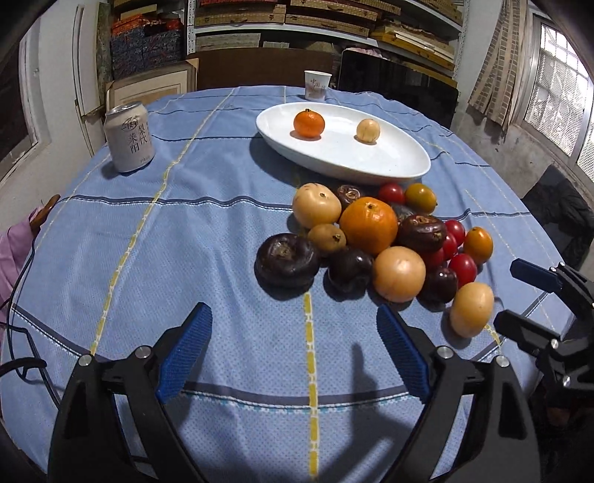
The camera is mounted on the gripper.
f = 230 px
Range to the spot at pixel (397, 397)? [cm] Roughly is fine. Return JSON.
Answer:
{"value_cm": 11}
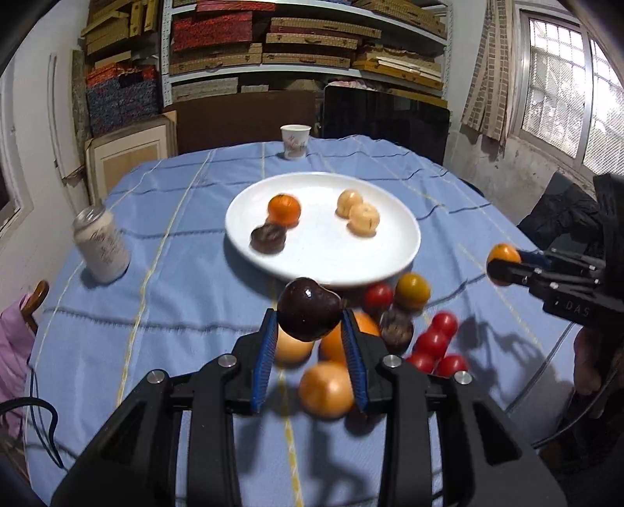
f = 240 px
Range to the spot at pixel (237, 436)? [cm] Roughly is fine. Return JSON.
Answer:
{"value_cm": 14}
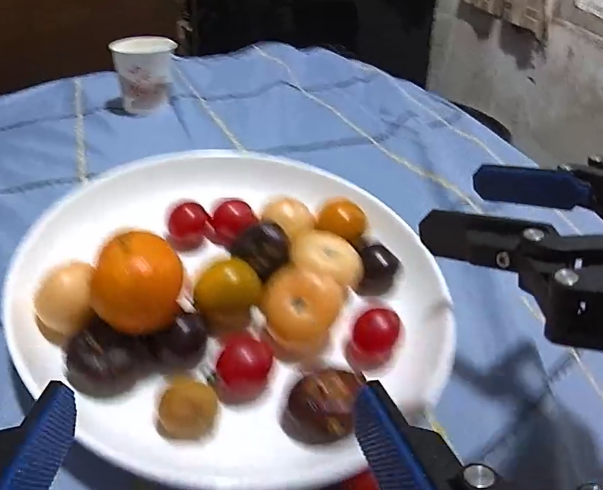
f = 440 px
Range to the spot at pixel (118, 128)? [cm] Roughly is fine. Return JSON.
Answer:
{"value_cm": 44}
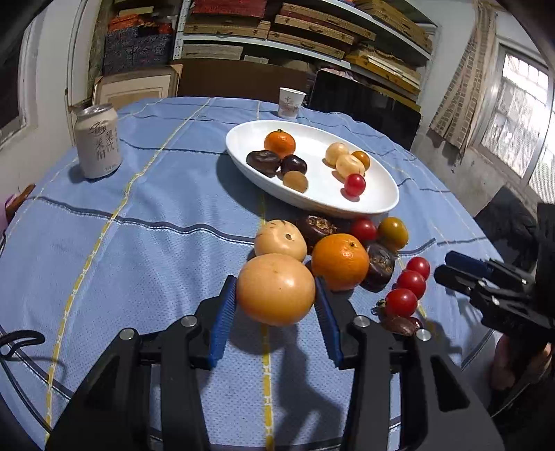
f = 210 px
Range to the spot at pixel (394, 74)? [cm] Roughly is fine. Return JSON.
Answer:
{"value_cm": 110}
